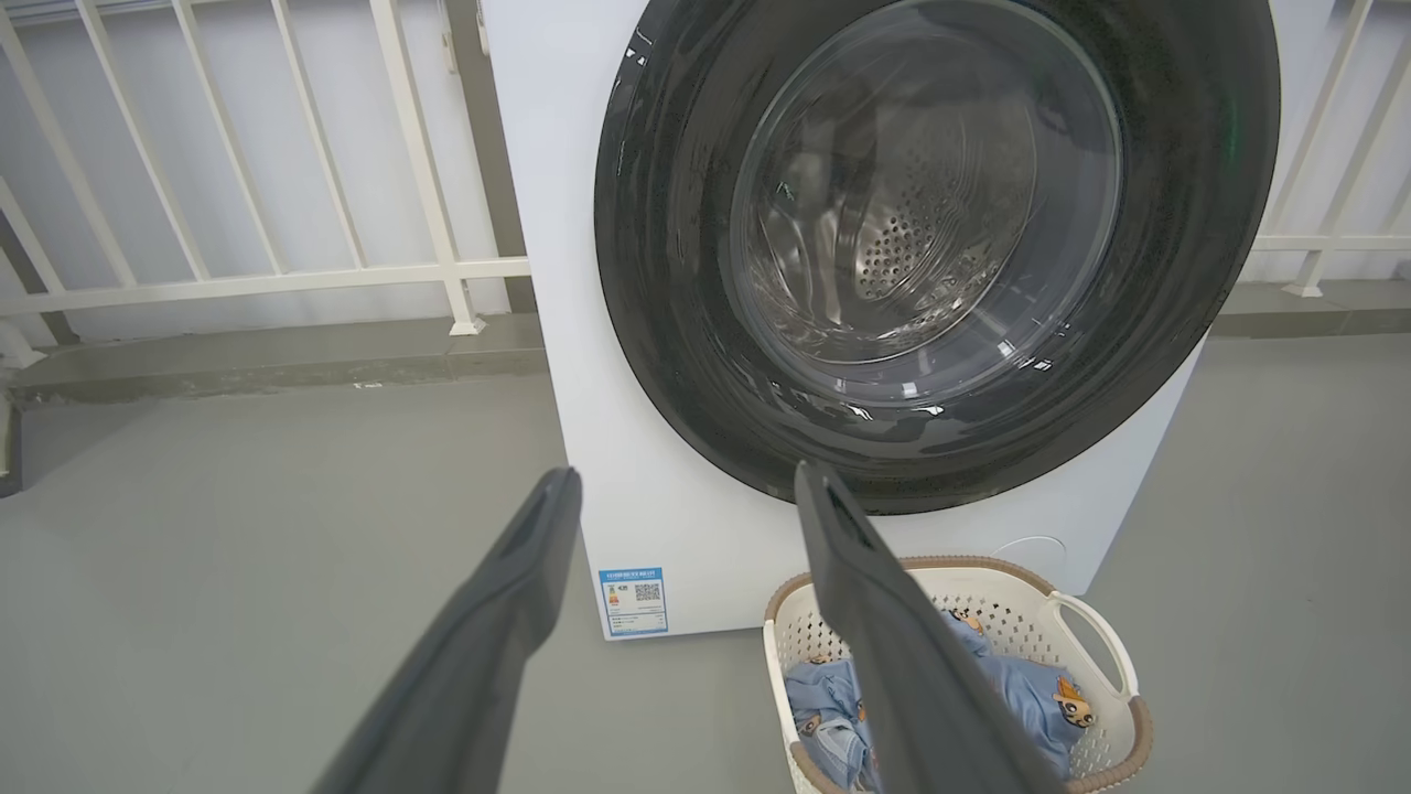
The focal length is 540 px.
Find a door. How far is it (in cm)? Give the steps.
Position in the image: (1202, 221)
Edge pixels: (598, 257), (1246, 257)
Size in the image = 1246 - 598 = 648 px
Actual size ~ 46.5 cm
Distance = focal length * actual size / size in the image = 540 * 46.5 / 648 = 38.8 cm
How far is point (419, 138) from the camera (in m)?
1.04
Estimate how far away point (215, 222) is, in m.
1.14
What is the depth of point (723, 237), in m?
0.40
